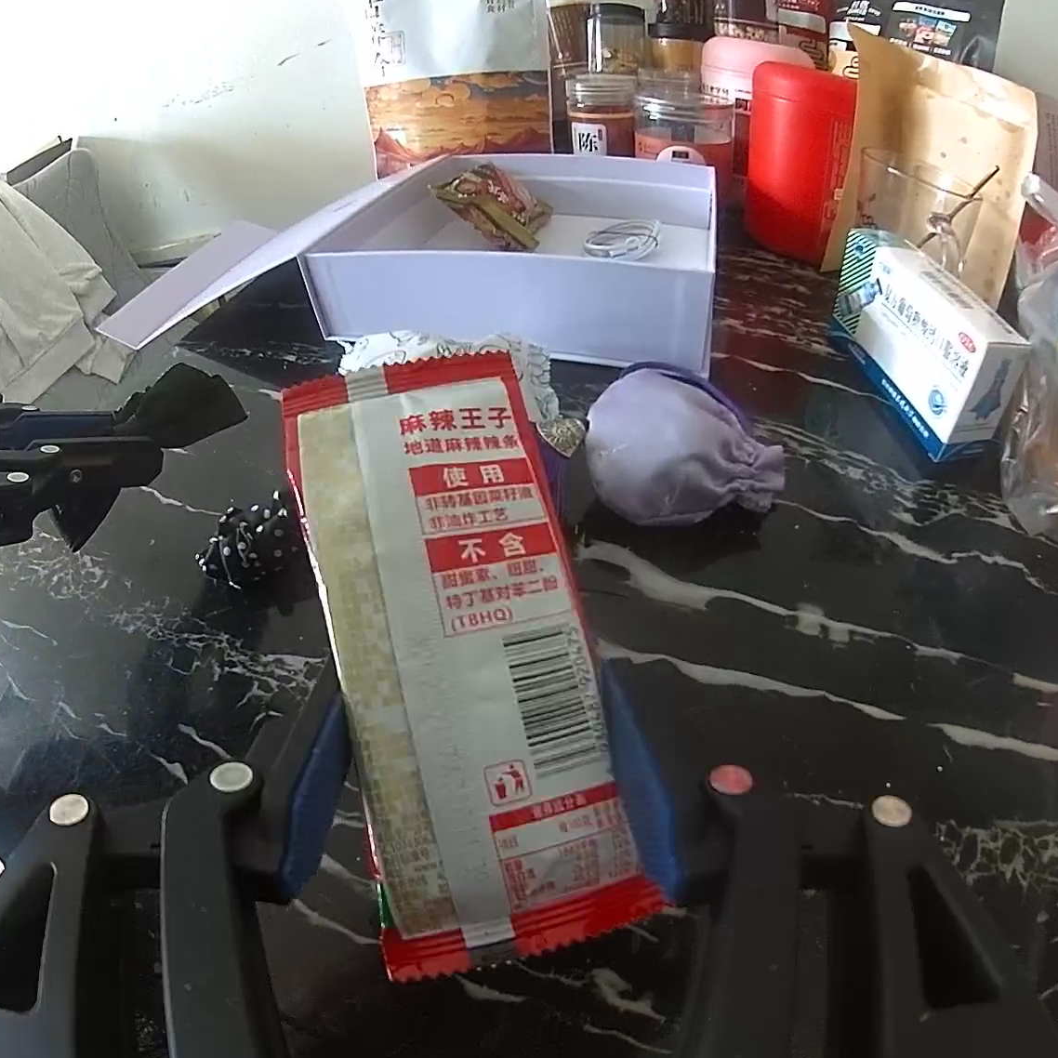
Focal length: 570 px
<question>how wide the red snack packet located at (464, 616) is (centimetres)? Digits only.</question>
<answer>5.0</answer>
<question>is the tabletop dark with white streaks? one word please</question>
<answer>yes</answer>
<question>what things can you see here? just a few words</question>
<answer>snack packets, open white box, purple pouch, jars, medicine box, polka-dot scrunchie, cable</answer>
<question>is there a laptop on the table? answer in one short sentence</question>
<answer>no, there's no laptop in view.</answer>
